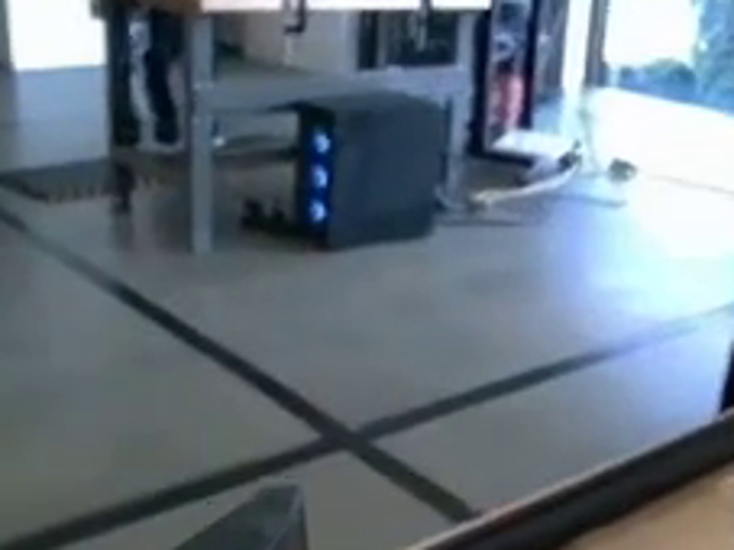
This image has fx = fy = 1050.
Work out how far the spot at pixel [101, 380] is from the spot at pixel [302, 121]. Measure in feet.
3.8 feet

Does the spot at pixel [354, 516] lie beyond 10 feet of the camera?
no

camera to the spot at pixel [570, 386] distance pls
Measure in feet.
8.5 feet

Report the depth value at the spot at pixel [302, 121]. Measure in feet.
10.9 feet

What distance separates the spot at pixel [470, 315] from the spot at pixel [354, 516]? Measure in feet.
3.6 feet

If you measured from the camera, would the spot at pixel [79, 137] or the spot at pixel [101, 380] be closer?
the spot at pixel [101, 380]

